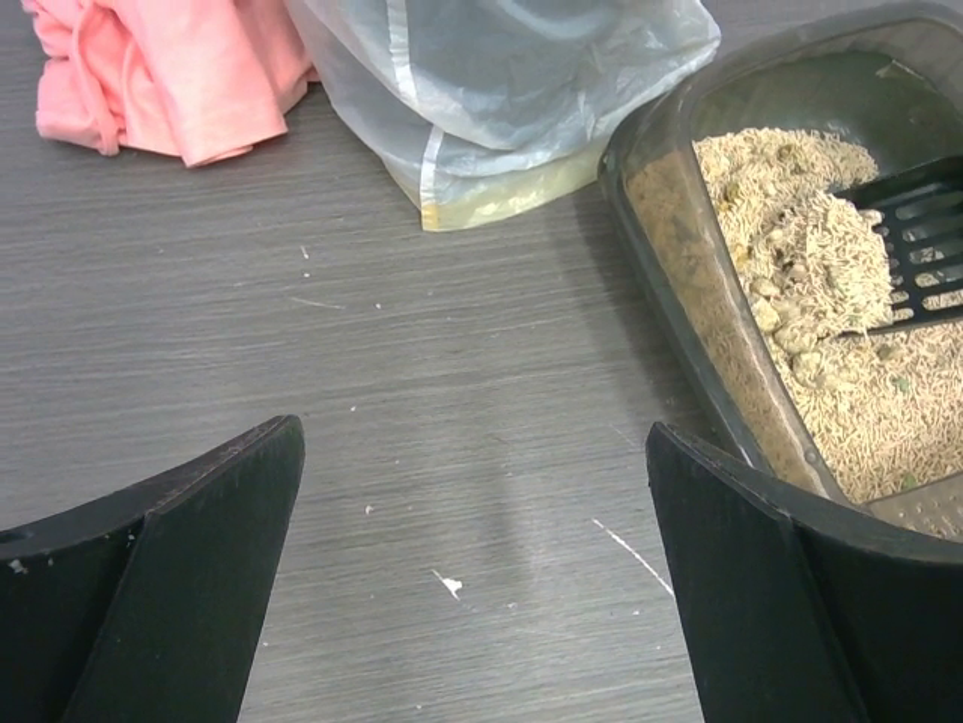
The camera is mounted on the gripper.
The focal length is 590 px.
Sideways move to line up with the black slotted scoop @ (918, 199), please. Right 28.6 cm
left or right to line up w/ the litter box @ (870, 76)? Right
How far forward must the end effector still travel before its fingertips draw even with the litter box? 33.6 cm
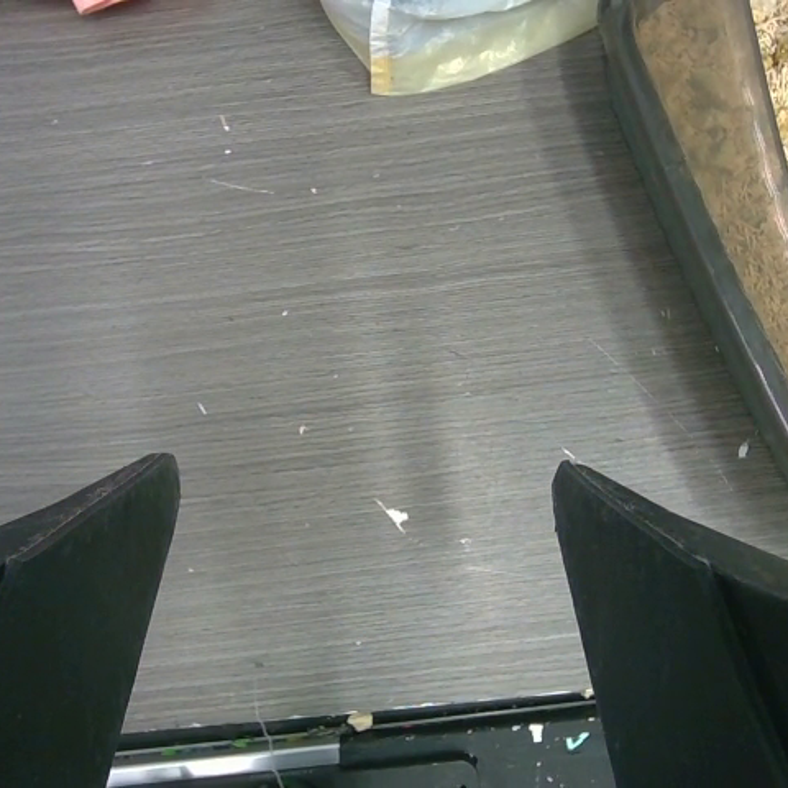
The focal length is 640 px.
Sideways move to line up with the litter box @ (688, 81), please. Right 14.2 cm
How far forward must the end effector still travel before its fingertips draw even with the litter box? 20.7 cm
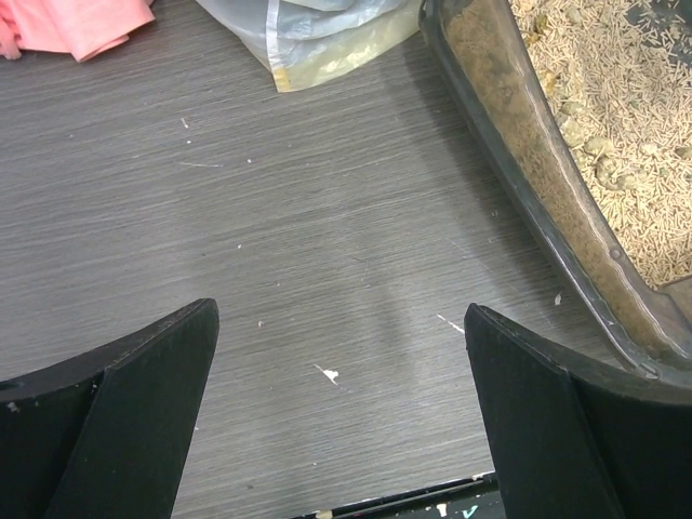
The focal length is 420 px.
Sideways move to line up with the litter box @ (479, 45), please. Right 8.7 cm
How far forward must the end effector still travel before its fingertips draw even with the litter box? 19.8 cm
